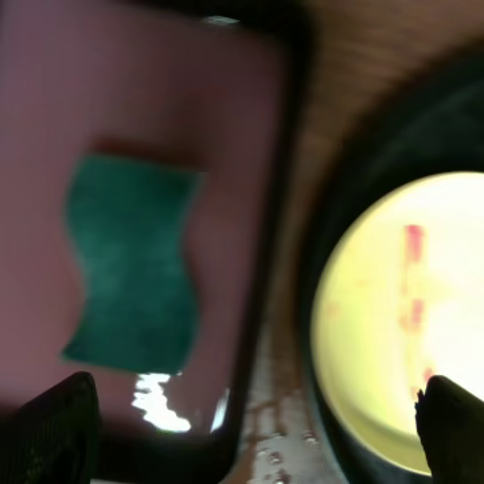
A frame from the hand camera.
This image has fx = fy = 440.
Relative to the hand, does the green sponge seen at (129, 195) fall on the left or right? Left, that's it.
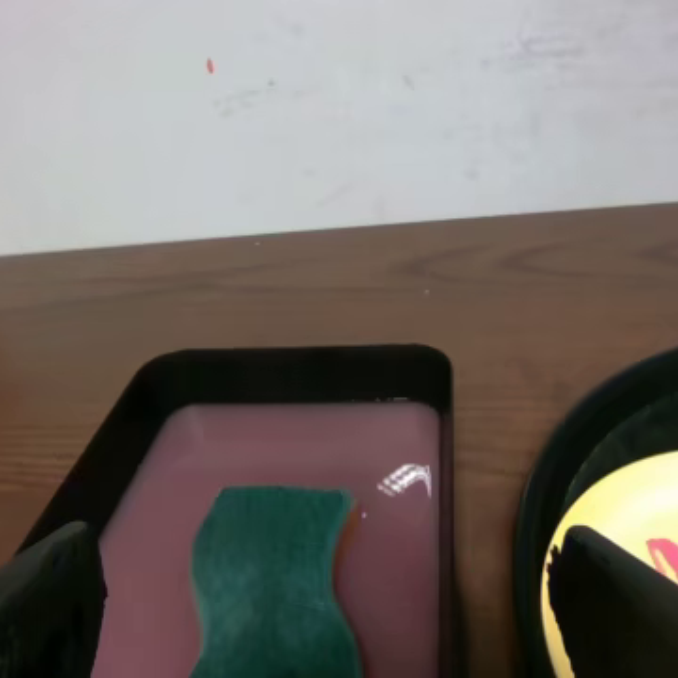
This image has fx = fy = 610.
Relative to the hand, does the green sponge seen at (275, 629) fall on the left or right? Left, that's it.
